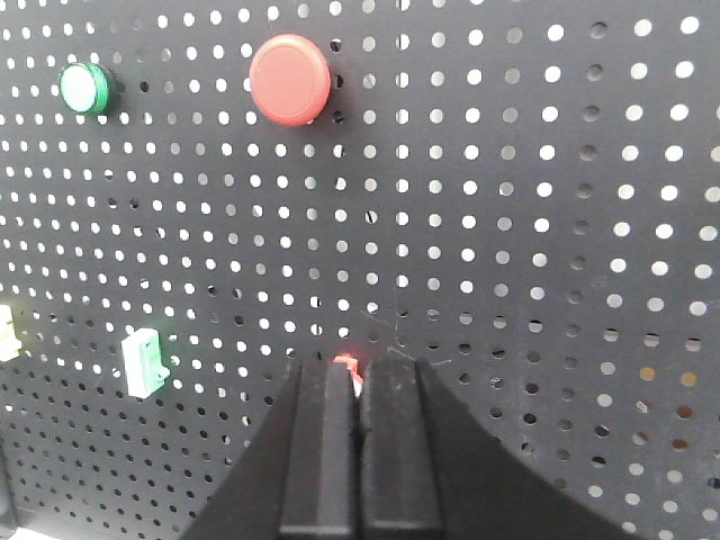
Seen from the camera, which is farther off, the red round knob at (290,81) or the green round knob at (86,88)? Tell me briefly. The green round knob is farther.
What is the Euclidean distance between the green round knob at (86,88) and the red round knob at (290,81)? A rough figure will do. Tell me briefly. Estimated: 0.12 meters.
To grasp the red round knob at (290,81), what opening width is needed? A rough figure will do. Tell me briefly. It measures about 0.04 meters.
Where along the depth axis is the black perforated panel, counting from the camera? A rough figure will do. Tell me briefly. Roughly 0.25 meters from the viewpoint.
